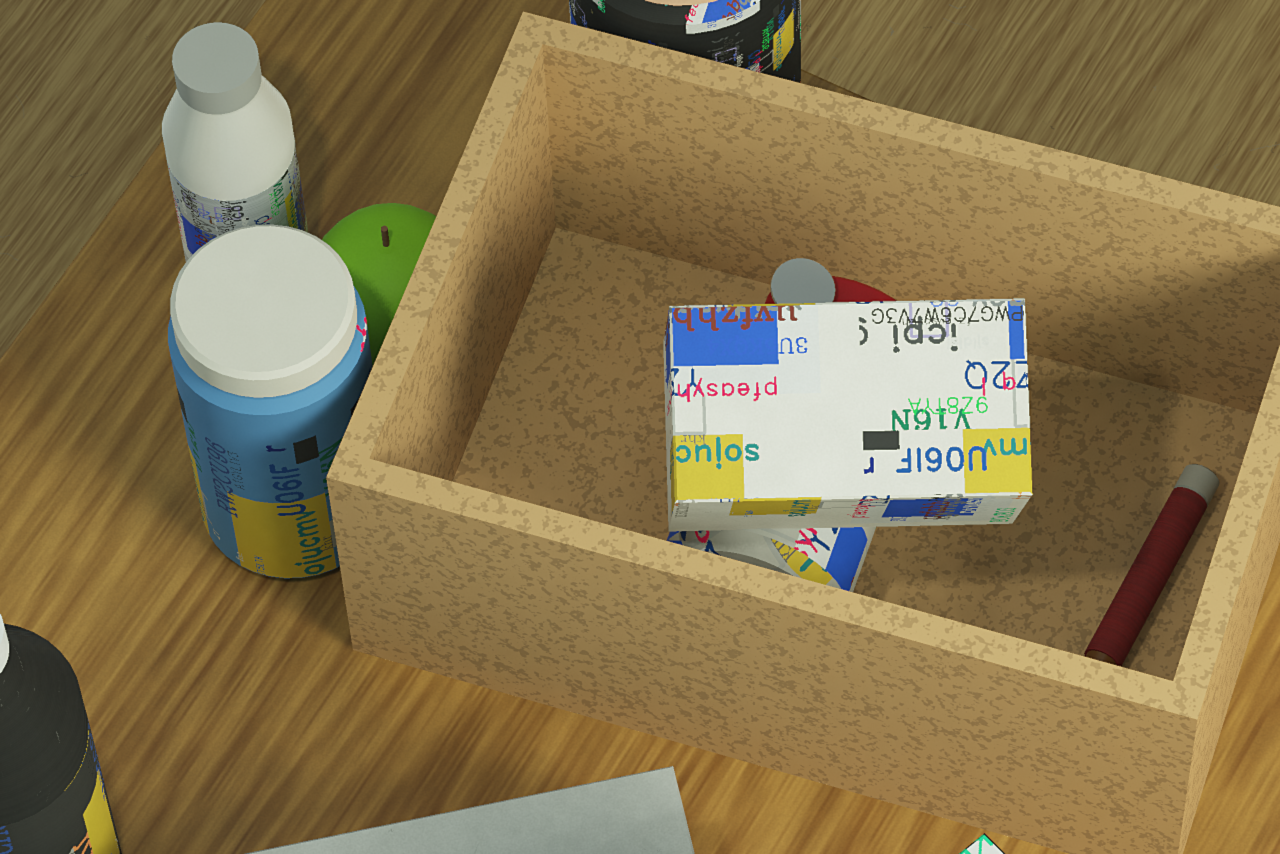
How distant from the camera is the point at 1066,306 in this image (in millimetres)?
1819

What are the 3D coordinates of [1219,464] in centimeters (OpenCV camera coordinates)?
(20.8, 1.3, 182.7)

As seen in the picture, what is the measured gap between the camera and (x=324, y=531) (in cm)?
178.7

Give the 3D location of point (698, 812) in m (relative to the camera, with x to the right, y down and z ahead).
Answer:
(0.020, 0.134, 1.764)

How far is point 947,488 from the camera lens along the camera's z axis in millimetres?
1677

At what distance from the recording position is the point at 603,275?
1.876m

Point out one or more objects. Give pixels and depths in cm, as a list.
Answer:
- bottle [228, 140]: 178.2 cm
- marker [1153, 565]: 179.1 cm

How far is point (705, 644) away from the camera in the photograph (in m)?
1.710

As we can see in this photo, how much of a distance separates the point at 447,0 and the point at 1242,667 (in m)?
0.409

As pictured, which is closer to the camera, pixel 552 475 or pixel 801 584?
pixel 801 584

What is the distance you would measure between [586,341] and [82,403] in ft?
0.607

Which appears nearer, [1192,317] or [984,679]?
[984,679]

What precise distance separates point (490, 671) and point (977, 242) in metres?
0.230

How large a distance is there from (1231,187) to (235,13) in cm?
57.4

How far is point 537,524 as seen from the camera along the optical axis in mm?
1687

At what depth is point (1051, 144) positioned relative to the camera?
2846 mm

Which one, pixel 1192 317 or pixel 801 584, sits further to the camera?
pixel 1192 317

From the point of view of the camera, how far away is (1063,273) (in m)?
1.802
